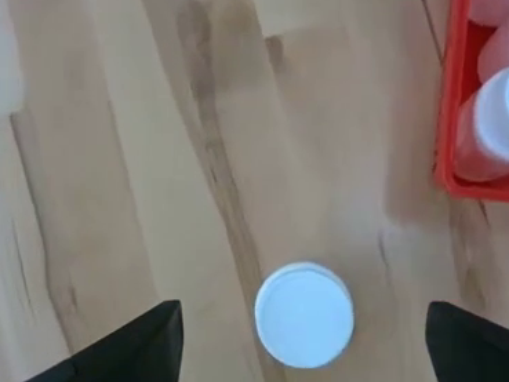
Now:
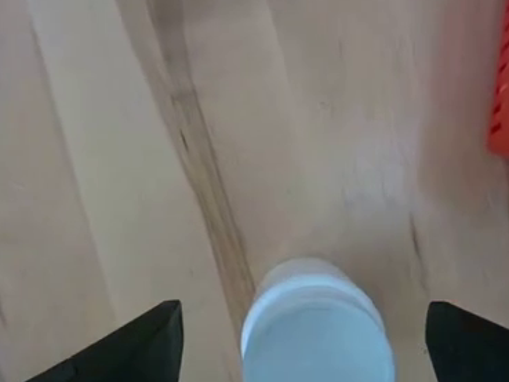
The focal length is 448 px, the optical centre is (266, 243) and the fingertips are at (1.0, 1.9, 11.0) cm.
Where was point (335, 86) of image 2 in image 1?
[324, 138]
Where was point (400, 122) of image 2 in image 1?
[372, 163]
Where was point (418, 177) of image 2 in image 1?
[383, 202]
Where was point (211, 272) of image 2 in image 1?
[232, 272]
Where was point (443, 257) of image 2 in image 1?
[403, 262]
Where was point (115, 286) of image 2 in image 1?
[161, 281]
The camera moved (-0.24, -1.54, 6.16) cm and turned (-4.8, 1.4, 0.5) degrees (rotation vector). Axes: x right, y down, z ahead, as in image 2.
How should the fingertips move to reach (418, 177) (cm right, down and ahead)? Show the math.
In image 1: (383, 202)
Lens distortion: small
Without the rotation = (383, 202) rotated by (4.8, -1.4, -0.5) degrees = (372, 163)
Parallax in x = 372 - 418 = -46 px
Pixels from centre = 372 - 266 = 106 px
Depth = (focal length * move right - pixels from centre * move ahead) / parallax = (448 * (-0.24) - 106 * 6.16) / (-46) = (-107.52 - 652.96) / (-46) = -760.48 / (-46) = 16.5 cm
Right of the camera = (x - centre x) * depth / focal length = (418 - 266) * 16.5 / 448 = 5.6 cm
Down from the camera = (y - centre y) * depth / focal length = (177 - 243) * 16.5 / 448 = -2.4 cm
Offset = (right, down, depth) - fingertips = (5.6, -2.4, 16.5) - (1.0, 1.9, 11.0) = (4.6, -4.3, 5.5) cm
Between the fingers? no
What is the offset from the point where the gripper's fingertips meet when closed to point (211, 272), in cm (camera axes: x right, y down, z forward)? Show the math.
In image 1: (232, 272)
Lens distortion: small
Without the rotation = (232, 272) rotated by (4.8, -1.4, -0.5) degrees = (221, 235)
Parallax in y = 235 - 272 = -37 px
Pixels from centre = 235 - 243 = -8 px
Depth = (focal length * move down - pixels from centre * move ahead) / parallax = (448 * (-1.54) - (-8) * 6.16) / (-37) = (-689.92 - (-49.28)) / (-37) = -640.64 / (-37) = 17.3 cm
Right of the camera = (x - centre x) * depth / focal length = (211 - 266) * 17.3 / 448 = -2.1 cm
Down from the camera = (y - centre y) * depth / focal length = (272 - 243) * 17.3 / 448 = 1.1 cm
Offset = (right, down, depth) - fingertips = (-2.1, 1.1, 17.3) - (1.0, 1.9, 11.0) = (-3.1, -0.8, 6.3) cm
Between the fingers? no
